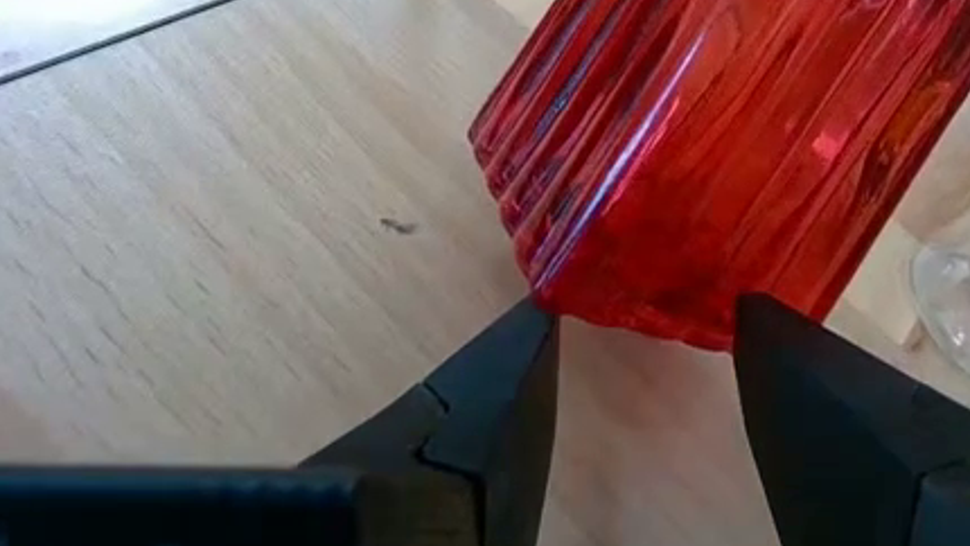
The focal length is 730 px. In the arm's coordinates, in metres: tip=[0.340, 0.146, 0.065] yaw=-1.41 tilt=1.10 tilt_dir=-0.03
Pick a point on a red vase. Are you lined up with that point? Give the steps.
Red vase: pixel (709, 125)
Going straight down, the gripper lands at: (658, 325)
Offset right in the image ≈ -0.004 m
Offset up in the image ≈ 0.014 m
Image right, in the arm's axes = (cos(yaw), sin(yaw)) = (cos(-1.41), sin(-1.41)) = (0.160, -0.987)
Image up, in the arm's axes = (-sin(yaw), cos(yaw)) = (0.987, 0.160)
Move = offset right × image right + offset up × image up = -0.004 × (0.160, -0.987) + 0.014 × (0.987, 0.160) = (0.013, 0.006) m
Goal = tip + move = (0.340, 0.146) + (0.013, 0.006) = (0.353, 0.152) m
Length of the move = √(0.013² + 0.006²) = 0.014 m
Lined up (within 0.02 m)? 0.014 < 0.02, so yes
